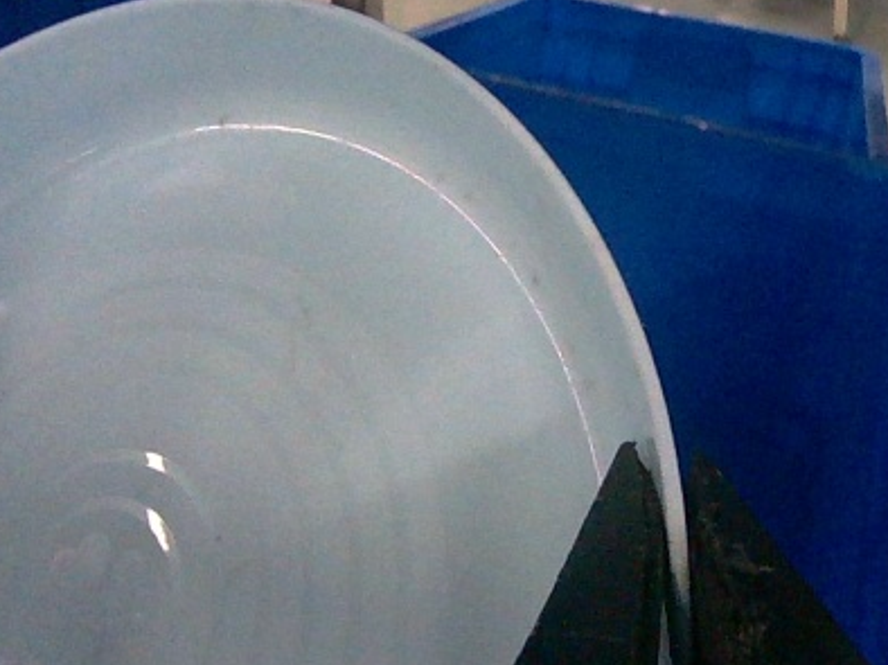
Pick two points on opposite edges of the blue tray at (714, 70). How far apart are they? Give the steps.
Physical size ~ 32.8 cm
Endpoints: (460, 15), (883, 107)
Size in pixels = sqrt((883 - 460)**2 + (107 - 15)**2) = 433 px
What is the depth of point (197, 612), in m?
0.12
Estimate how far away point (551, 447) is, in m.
0.11
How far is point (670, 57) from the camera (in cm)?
85.9
